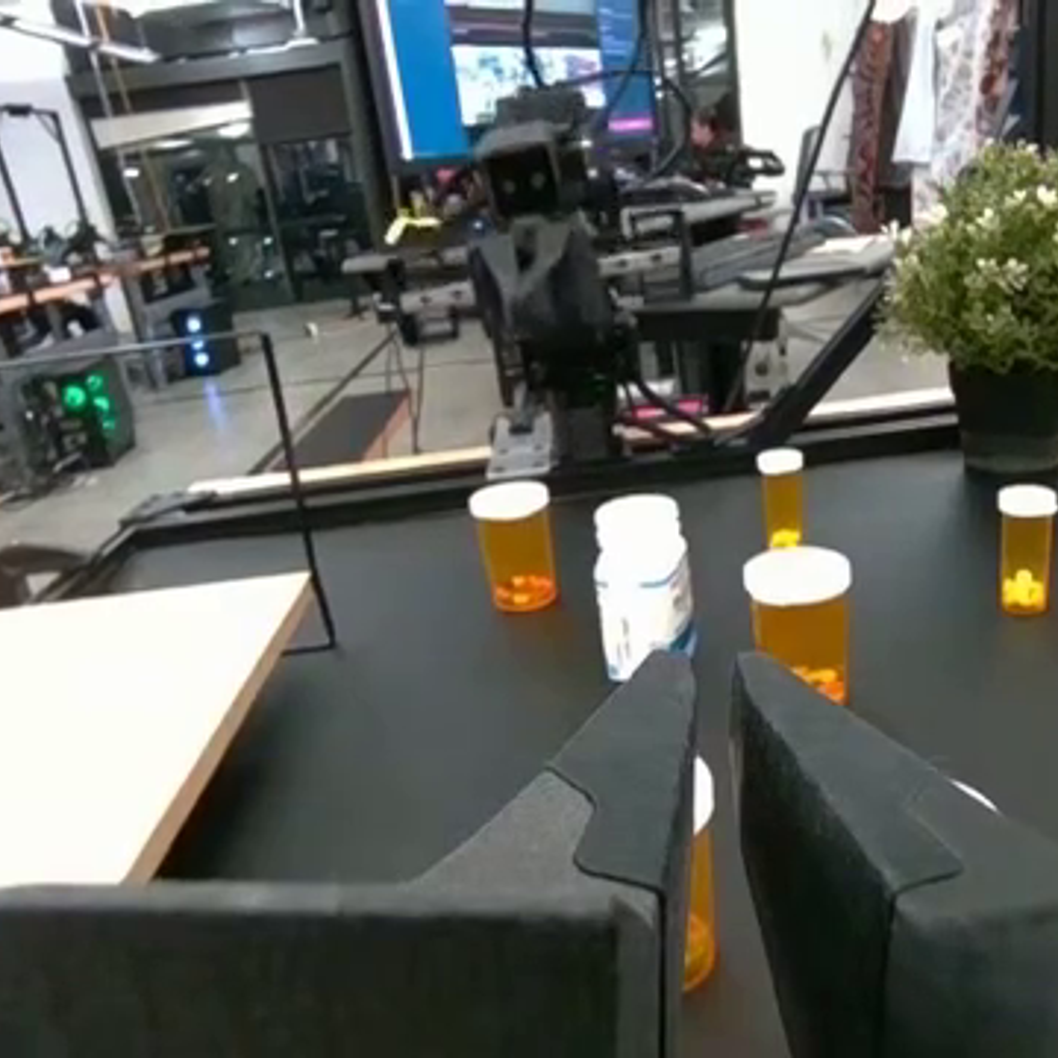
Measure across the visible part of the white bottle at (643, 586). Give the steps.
Actual span ~ 4.3 cm
Edges: (599, 592), (689, 580)
Span in the image = sqrt((689 - 599)**2 + (592 - 580)**2) = 91 px
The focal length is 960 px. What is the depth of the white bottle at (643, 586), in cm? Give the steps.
Distance from the camera = focal length * actual span / span in the image = 960 * 4.3 / 91 = 45.4 cm
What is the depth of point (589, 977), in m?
0.04
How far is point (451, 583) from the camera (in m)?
0.62
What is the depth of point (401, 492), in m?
0.76
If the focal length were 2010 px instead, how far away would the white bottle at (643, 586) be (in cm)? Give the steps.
Distance from the camera = focal length * actual span / span in the image = 2010 * 4.3 / 91 = 95.0 cm
